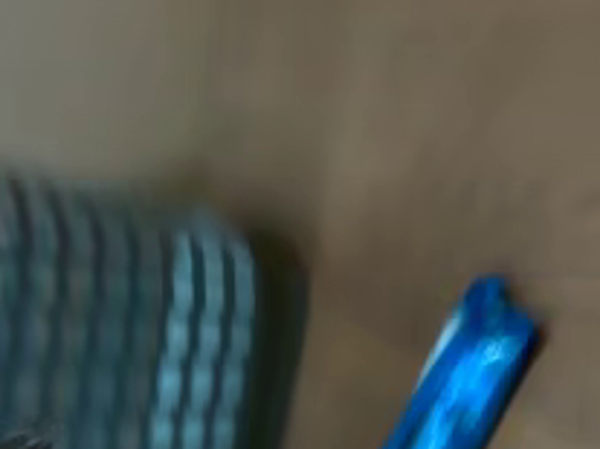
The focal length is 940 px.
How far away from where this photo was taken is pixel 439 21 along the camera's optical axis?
600 millimetres

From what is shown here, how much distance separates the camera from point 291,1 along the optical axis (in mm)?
853

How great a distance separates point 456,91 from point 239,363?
0.273m

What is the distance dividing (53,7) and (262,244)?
346 millimetres

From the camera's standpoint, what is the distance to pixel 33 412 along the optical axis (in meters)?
0.658

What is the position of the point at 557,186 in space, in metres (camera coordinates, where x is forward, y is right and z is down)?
(0.466, 0.131, -0.019)

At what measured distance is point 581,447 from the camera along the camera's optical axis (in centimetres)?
42.9

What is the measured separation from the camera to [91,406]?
0.677m

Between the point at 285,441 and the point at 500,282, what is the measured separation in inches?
11.54

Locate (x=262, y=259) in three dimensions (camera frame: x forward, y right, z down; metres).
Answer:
(0.751, -0.024, 0.025)

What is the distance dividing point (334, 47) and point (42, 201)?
23.8 cm

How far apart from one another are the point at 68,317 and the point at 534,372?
0.324 m

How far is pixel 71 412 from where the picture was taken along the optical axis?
671mm

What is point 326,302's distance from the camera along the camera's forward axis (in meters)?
0.705

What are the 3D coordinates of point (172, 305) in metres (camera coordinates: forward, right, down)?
(0.692, -0.082, 0.054)

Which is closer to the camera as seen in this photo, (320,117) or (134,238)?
(134,238)

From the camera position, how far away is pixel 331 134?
73.3cm

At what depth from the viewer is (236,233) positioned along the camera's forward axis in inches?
35.53

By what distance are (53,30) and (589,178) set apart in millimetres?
688
